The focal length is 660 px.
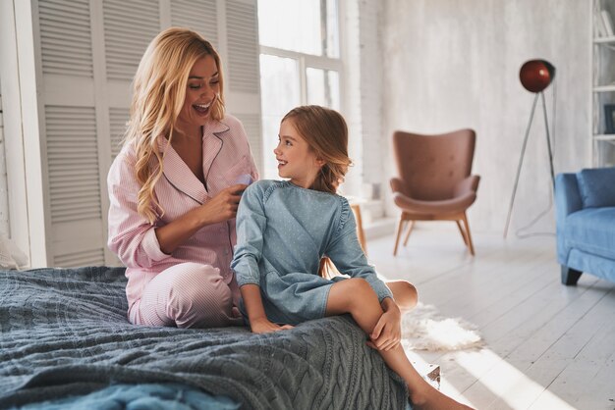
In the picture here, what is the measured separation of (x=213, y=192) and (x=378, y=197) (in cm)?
460

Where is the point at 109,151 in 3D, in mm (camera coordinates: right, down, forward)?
(-998, -270, 3338)

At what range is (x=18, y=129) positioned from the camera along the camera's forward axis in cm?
309

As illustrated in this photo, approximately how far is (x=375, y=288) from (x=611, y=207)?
102 inches

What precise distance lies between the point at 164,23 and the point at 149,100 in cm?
192

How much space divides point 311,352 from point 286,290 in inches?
11.9

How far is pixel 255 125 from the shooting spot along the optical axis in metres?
4.27

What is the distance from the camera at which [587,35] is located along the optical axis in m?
5.30

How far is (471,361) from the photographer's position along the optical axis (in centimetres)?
257

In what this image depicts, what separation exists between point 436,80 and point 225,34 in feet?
8.87

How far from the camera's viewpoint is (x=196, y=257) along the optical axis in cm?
194

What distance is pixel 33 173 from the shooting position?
120 inches

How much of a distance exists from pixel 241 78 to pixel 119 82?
96cm

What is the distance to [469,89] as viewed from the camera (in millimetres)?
5957

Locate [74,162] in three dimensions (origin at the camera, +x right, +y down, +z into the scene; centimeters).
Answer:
(-112, -21, 319)

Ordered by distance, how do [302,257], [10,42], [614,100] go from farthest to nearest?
[614,100]
[10,42]
[302,257]

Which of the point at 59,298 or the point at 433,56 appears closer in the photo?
the point at 59,298

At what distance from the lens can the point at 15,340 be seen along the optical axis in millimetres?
1416

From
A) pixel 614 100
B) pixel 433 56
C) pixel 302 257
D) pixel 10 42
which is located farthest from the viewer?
pixel 433 56

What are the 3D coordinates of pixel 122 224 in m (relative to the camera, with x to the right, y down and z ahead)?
(-0.51, 0.05, 1.83)

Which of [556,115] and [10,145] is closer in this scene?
[10,145]

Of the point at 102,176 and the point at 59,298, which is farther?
the point at 102,176

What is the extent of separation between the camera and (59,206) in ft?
10.3
